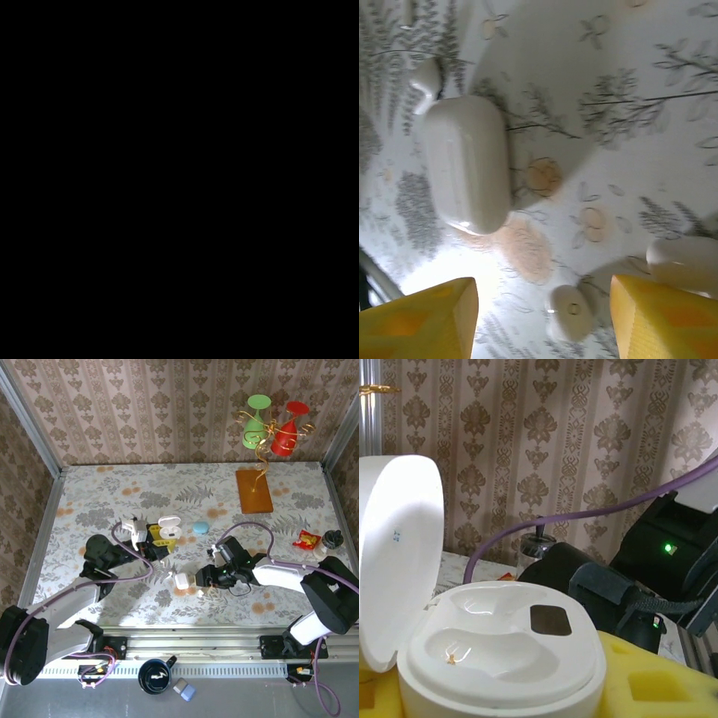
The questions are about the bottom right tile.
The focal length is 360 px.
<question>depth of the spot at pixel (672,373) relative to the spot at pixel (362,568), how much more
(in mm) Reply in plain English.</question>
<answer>Around 598 millimetres deeper.</answer>
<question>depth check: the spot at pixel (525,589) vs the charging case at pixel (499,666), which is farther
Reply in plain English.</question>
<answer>The spot at pixel (525,589) sits farther back.</answer>
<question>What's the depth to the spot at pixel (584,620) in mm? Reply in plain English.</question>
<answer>That's 78 millimetres.</answer>
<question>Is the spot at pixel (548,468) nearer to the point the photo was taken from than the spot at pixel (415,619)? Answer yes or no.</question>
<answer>no</answer>
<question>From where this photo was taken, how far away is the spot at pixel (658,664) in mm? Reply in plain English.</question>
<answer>About 73 millimetres.</answer>
